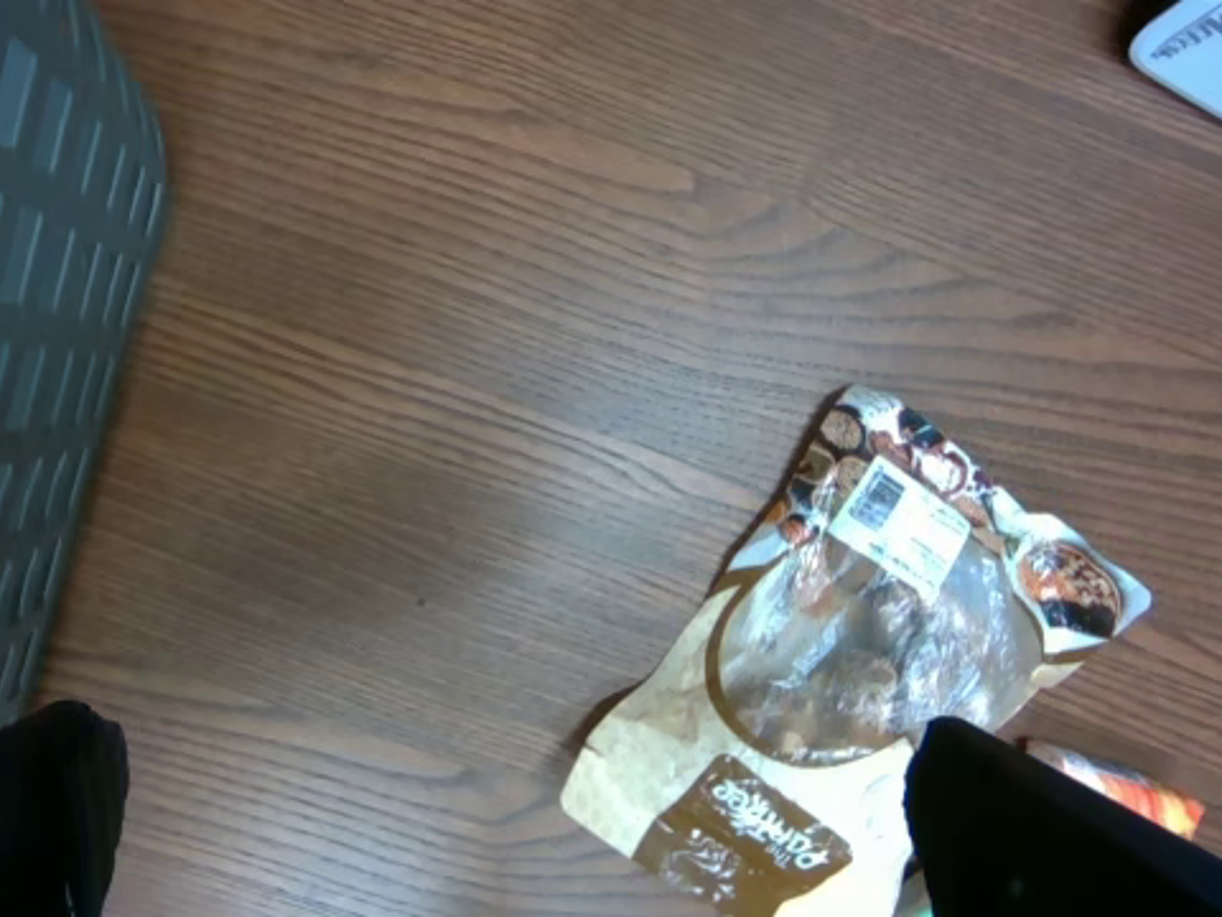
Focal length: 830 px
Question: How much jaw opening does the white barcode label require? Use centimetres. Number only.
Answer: 4.9

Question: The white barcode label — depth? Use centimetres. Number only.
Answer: 34.6

